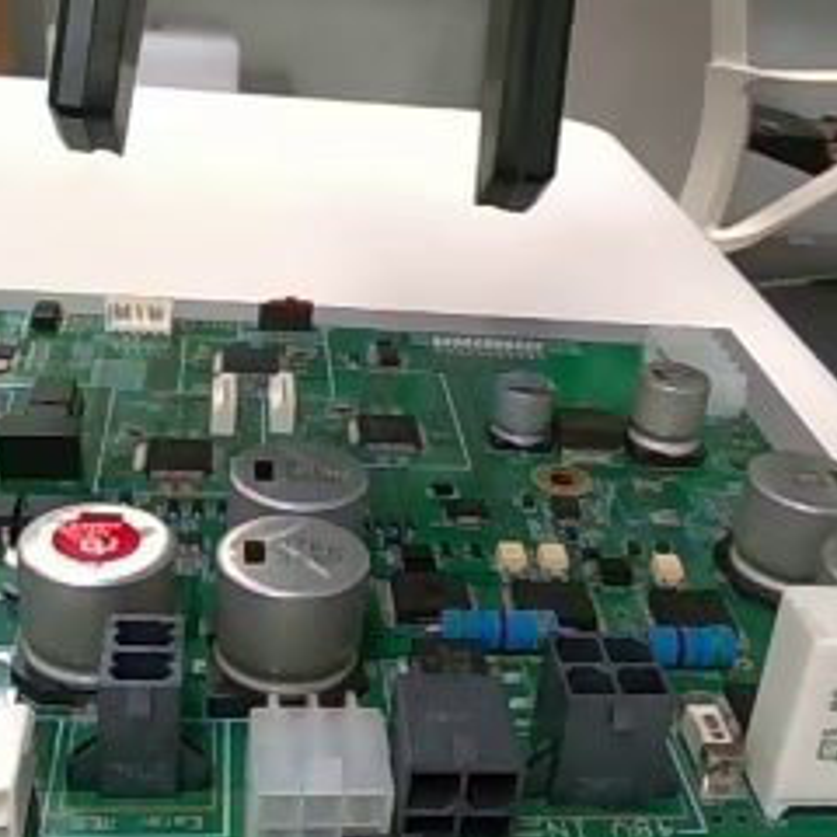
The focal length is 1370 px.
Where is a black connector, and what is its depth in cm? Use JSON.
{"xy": [458, 748], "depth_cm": 13.9}
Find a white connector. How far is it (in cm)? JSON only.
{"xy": [326, 779], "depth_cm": 13.7}
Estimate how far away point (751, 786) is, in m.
0.157
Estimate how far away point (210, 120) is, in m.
1.001
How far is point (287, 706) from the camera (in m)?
0.158
